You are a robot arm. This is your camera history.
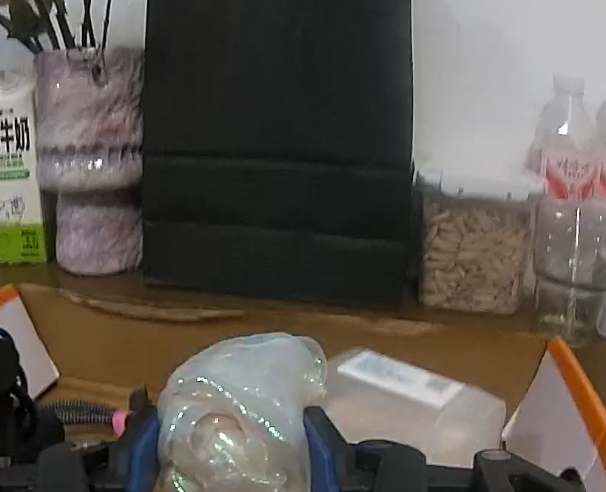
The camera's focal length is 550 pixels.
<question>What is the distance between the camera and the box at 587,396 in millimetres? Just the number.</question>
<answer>213</answer>
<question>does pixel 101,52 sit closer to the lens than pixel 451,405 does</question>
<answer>no</answer>
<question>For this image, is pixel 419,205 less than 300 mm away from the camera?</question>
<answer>no</answer>
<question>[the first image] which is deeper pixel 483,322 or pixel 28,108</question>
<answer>pixel 28,108</answer>
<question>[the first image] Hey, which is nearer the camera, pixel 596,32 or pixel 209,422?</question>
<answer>pixel 209,422</answer>
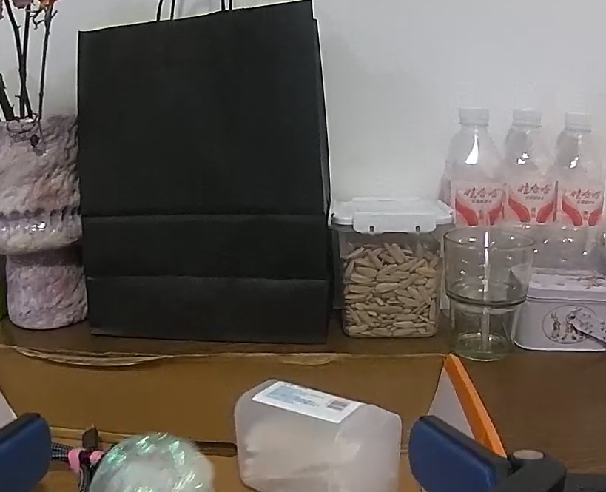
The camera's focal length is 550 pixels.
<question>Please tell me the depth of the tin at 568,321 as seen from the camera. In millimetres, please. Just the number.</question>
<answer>491</answer>
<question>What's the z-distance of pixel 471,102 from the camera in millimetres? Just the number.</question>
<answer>590</answer>
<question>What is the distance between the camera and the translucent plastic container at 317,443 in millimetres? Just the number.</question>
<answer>264</answer>
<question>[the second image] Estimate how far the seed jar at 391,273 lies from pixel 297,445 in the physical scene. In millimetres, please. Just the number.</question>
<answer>281</answer>
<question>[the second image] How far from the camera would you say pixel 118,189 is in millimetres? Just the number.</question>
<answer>539</answer>
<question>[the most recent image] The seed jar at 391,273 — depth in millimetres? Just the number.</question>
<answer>527</answer>
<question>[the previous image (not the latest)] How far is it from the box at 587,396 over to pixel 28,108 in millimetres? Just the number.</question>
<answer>595</answer>
